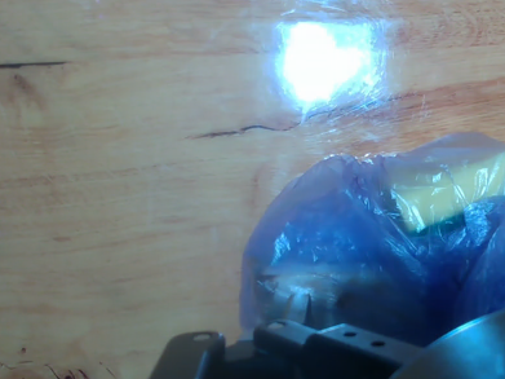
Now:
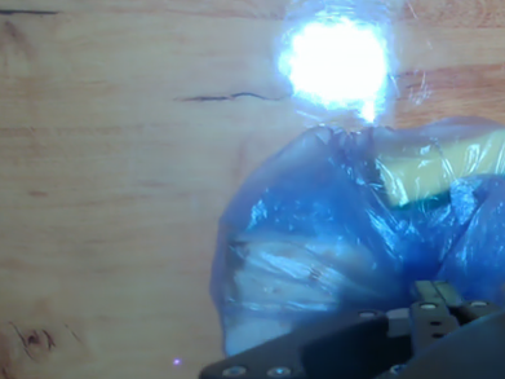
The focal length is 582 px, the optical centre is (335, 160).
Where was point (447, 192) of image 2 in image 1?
[461, 216]
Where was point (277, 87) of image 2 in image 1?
[284, 118]
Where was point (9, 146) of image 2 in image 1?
[30, 196]
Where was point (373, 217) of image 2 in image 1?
[394, 245]
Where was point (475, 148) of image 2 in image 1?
[484, 172]
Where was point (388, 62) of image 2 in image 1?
[388, 86]
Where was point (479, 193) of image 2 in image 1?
[492, 216]
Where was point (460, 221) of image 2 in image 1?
[476, 243]
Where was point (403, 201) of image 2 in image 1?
[420, 227]
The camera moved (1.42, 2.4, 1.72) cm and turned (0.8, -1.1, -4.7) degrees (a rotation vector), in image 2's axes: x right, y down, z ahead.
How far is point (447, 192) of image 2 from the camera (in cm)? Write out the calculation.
In image 1: (461, 216)
Lens distortion: small
Corrected for the turn = (461, 216) rotated by (-0.8, 1.1, 4.7) degrees = (468, 235)
Disparity in y = 235 − 192 = 43 px
Pixels from centre = 235 − 160 = 75 px
Depth = (focal length × move down − pixels from centre × move ahead) / disparity = (582 × 2.4 − 75 × 1.72) / 43 = (1396.8 − 129) / 43 = 1267.8 / 43 = 29.5 cm
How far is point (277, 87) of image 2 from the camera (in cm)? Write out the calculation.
In image 1: (284, 118)
Lens distortion: small
Corrected for the turn = (284, 118) rotated by (-0.8, 1.1, 4.7) degrees = (299, 123)
Disparity in y = 123 − 87 = 36 px
Pixels from centre = 123 − 160 = -37 px
Depth = (focal length × move down − pixels from centre × move ahead) / disparity = (582 × 2.4 − (-37) × 1.72) / 36 = (1396.8 − (-63.64)) / 36 = 1460.44 / 36 = 40.6 cm
